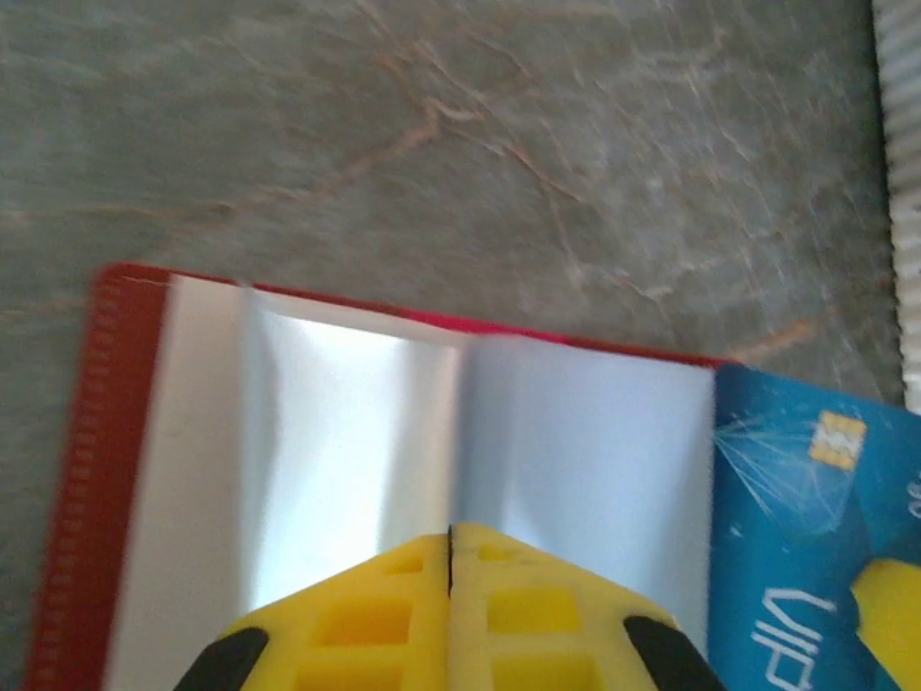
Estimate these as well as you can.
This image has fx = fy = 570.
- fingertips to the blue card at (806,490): 81 mm
